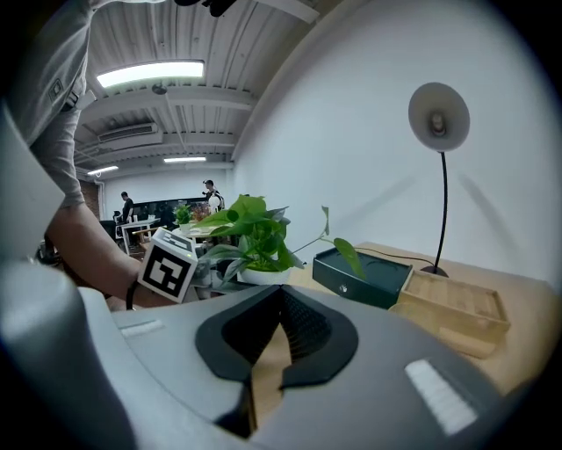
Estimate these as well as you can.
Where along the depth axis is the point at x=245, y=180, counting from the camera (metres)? 2.890 metres, roughly.
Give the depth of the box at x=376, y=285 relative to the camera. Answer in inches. Its depth is about 8.7 inches.
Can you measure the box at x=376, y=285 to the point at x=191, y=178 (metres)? They're about 5.530 metres apart.
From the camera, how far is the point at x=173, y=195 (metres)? About 3.954 metres.
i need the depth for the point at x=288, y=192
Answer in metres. It's roughly 1.411 metres from the lens.
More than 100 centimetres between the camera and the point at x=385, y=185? nope
